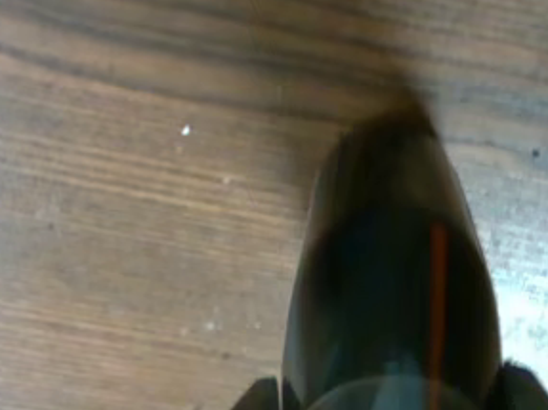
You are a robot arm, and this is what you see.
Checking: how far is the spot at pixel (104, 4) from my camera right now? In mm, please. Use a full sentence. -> The camera depth at the spot at pixel (104, 4) is 142 mm.
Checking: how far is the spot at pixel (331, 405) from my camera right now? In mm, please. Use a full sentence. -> The camera depth at the spot at pixel (331, 405) is 85 mm.
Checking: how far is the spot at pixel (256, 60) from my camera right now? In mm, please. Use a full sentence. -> The camera depth at the spot at pixel (256, 60) is 143 mm.
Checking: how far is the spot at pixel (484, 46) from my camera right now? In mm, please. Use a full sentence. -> The camera depth at the spot at pixel (484, 46) is 135 mm.
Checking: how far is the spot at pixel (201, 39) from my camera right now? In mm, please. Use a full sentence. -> The camera depth at the spot at pixel (201, 39) is 142 mm.
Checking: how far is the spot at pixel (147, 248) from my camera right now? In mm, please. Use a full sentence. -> The camera depth at the spot at pixel (147, 248) is 167 mm.
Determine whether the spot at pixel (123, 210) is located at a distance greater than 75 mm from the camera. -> yes
